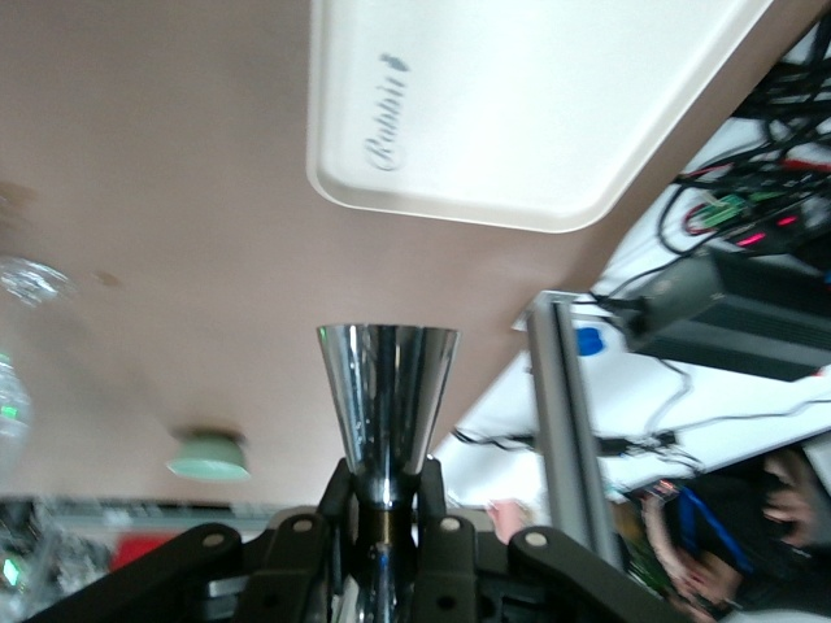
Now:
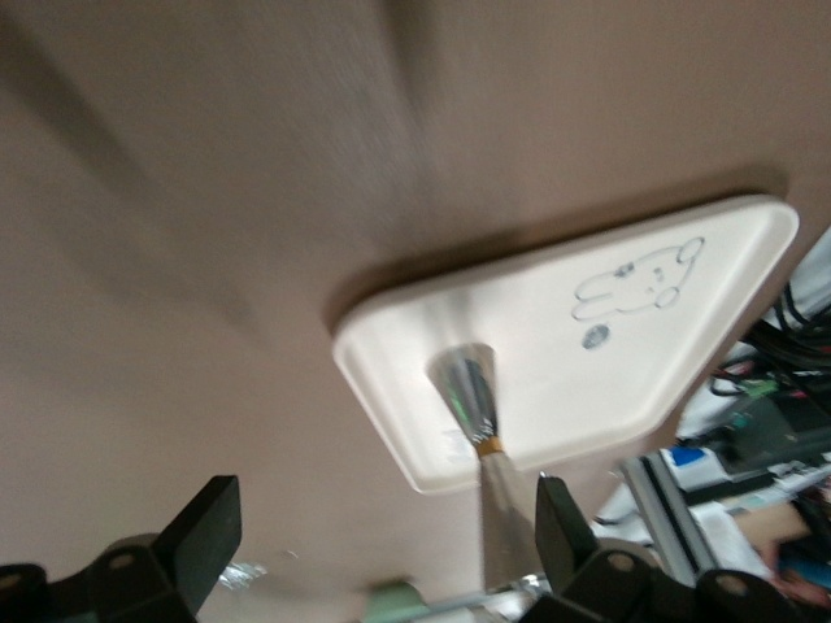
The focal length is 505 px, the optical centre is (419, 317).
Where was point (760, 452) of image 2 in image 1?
[675, 319]
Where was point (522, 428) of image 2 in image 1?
[467, 138]
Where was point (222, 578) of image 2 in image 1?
[11, 285]
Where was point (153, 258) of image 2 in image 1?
out of view
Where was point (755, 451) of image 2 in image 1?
[669, 318]
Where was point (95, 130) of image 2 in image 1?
out of view
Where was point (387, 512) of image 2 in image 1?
[256, 252]
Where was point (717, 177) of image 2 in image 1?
out of view
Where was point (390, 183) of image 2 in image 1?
out of view
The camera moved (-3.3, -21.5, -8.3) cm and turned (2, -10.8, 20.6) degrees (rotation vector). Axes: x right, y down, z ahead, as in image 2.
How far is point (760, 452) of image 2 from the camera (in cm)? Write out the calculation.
Match in image 1: (675, 319)
Lens distortion: small
Without the rotation = (675, 319) rotated by (-2, 10.8, -20.6) degrees = (791, 218)
Disparity in y = 218 - 452 = -234 px
Pixels from centre = 218 - 317 = -99 px
Depth = (focal length · move down - pixels from centre · move ahead) / disparity = (505 · (-21.5) - (-99) · (-8.3)) / (-234) = (-10857.5 - 821.7) / (-234) = -11679.2 / (-234) = 49.9 cm
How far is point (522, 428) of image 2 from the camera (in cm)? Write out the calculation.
Match in image 1: (467, 138)
Lens distortion: small
Without the rotation = (467, 138) rotated by (-2, 10.8, -20.6) degrees = (498, 131)
Disparity in y = 131 - 428 = -297 px
Pixels from centre = 131 - 317 = -186 px
Depth = (focal length · move down - pixels from centre · move ahead) / disparity = (505 · (-21.5) - (-186) · (-8.3)) / (-297) = (-10857.5 - 1543.8) / (-297) = -12401.3 / (-297) = 41.8 cm
